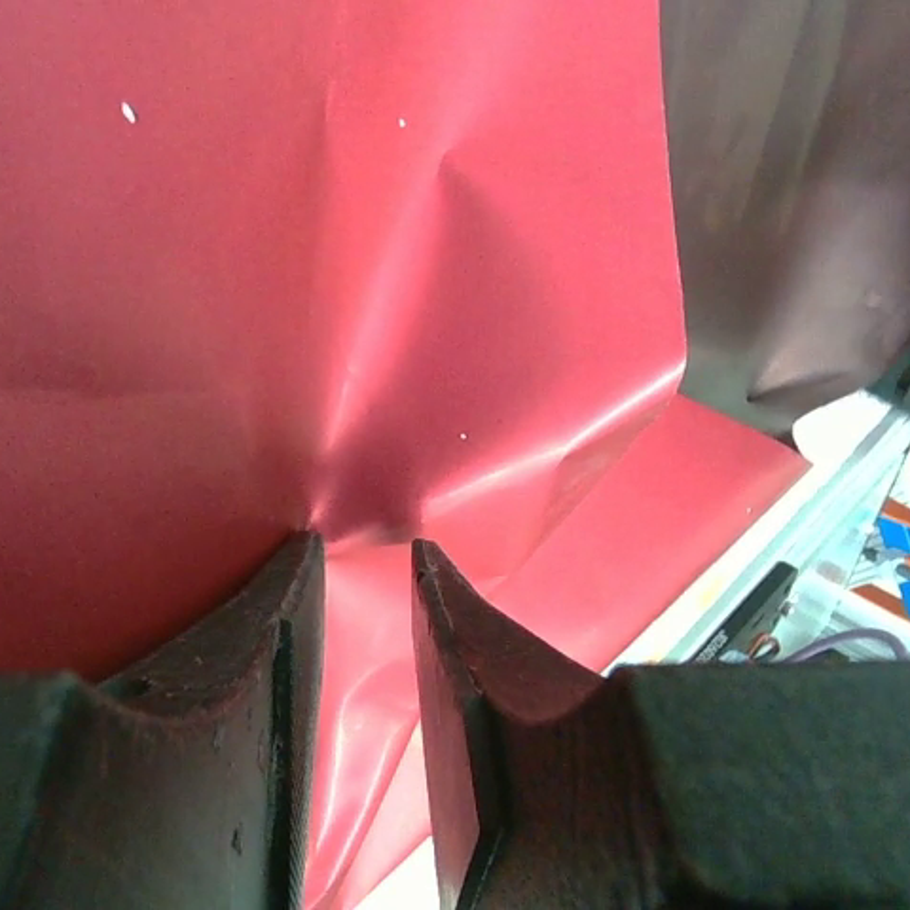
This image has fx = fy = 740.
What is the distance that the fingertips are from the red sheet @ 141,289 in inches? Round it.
Roughly 3 in
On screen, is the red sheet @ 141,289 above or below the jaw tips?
Above
